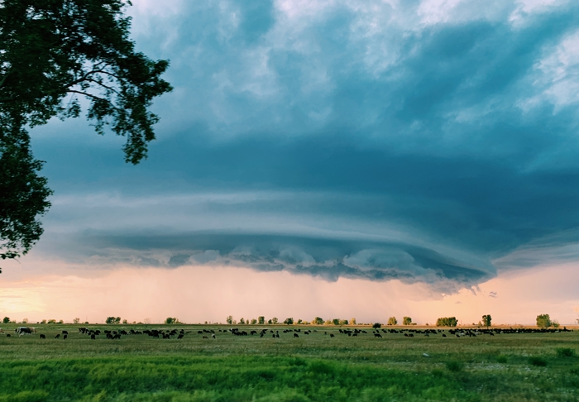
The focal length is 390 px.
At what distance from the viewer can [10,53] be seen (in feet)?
57.1

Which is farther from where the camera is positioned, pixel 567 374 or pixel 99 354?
pixel 99 354

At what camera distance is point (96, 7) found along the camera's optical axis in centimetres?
1858

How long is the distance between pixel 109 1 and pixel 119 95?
193 inches

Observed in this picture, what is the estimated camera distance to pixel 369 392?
17.6 m

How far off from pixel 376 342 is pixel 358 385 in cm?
5007

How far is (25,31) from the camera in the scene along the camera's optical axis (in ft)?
57.7

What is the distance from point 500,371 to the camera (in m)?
24.4

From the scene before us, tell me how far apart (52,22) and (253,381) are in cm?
2017

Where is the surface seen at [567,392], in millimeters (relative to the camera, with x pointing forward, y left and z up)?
(19234, -13520, -9329)

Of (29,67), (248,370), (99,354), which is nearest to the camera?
(29,67)

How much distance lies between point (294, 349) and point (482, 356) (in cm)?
2146

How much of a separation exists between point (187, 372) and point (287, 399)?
311 inches

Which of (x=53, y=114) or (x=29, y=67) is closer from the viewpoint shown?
(x=29, y=67)

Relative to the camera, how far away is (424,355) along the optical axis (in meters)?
36.8

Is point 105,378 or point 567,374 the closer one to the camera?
point 105,378

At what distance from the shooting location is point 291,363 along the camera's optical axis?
26.0 metres

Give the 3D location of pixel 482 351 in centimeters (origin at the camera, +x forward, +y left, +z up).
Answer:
(4303, -2105, -1636)

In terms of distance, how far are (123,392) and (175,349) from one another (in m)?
30.2

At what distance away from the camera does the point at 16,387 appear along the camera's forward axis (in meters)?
18.4

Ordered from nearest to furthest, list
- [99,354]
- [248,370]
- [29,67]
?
[29,67]
[248,370]
[99,354]

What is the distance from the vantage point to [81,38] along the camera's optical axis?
20281mm

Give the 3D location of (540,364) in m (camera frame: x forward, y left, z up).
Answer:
(29.39, -18.69, -12.16)
